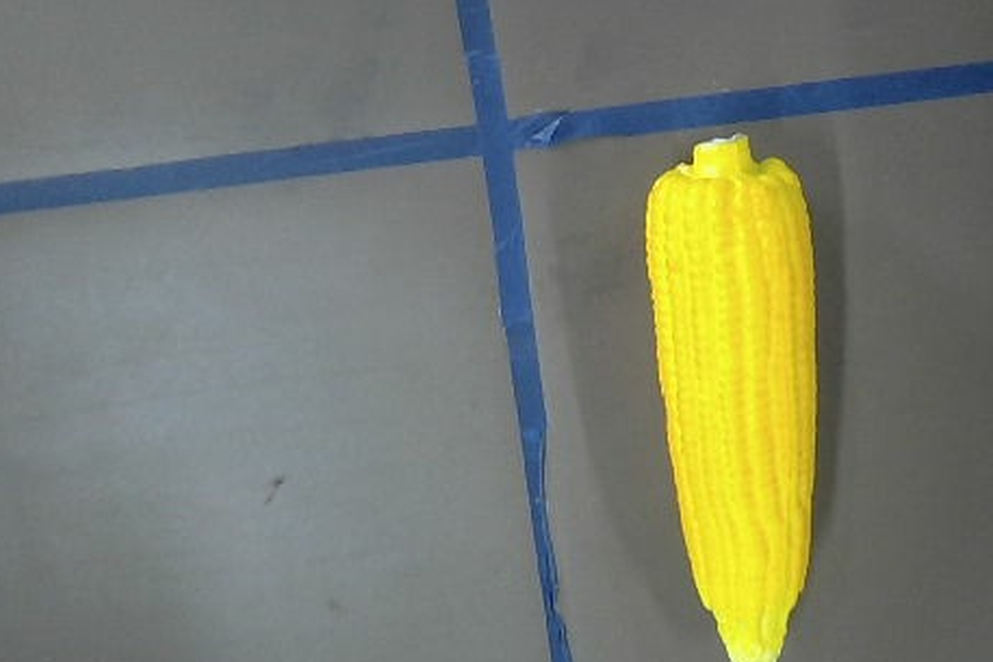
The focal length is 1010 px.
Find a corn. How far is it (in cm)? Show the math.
Position in the image: (729, 255)
Opposite edges: (667, 415), (816, 400)
Apparent size = sqrt((816 - 667)**2 + (415 - 400)**2) = 150 px
Actual size ~ 4.7 cm
Distance from the camera = focal length * actual size / apparent size = 1010 * 4.7 / 150 = 31.6 cm
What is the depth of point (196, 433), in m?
0.348
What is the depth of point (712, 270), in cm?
29.5
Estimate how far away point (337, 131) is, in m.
0.321
